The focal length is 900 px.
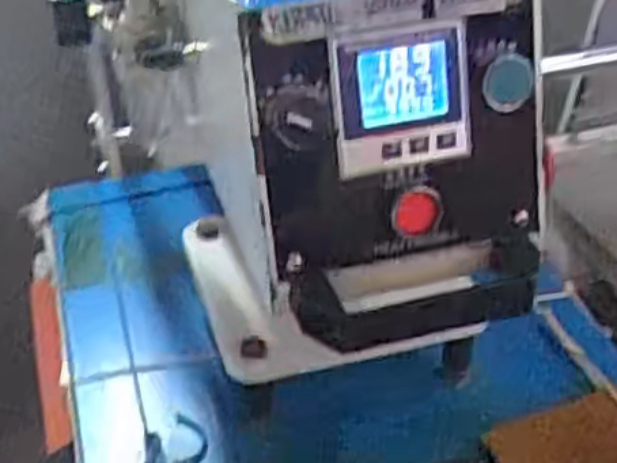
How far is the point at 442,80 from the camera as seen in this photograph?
474mm

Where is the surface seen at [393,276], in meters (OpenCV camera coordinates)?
(0.047, 0.025, 0.507)

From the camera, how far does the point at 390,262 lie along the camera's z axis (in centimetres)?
50.1

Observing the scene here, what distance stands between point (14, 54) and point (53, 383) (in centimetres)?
60.1

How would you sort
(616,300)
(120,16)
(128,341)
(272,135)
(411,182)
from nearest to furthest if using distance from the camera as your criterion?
(272,135) → (411,182) → (120,16) → (128,341) → (616,300)

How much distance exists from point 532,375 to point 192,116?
1.073 feet

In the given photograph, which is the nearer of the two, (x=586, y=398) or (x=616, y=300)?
(x=586, y=398)

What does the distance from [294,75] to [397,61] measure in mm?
54

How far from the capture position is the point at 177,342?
2.378ft

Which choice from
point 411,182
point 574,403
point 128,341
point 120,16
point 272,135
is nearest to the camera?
point 272,135

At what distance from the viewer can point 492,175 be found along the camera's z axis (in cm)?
49.3

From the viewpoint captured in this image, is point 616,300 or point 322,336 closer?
point 322,336

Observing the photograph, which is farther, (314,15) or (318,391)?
(318,391)

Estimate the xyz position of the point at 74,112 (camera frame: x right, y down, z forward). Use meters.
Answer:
(-0.332, -0.170, 1.256)

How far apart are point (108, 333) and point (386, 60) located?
0.38 m

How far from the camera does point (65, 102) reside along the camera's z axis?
125.0cm

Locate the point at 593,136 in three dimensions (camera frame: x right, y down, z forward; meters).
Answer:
(0.430, -0.144, 1.397)

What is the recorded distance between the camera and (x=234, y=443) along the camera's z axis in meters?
0.65

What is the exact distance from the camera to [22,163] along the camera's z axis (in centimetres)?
134.3

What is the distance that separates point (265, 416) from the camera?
2.212 ft

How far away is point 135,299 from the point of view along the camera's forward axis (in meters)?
0.77

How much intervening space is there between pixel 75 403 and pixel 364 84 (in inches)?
15.16

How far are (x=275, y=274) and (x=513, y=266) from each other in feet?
0.46
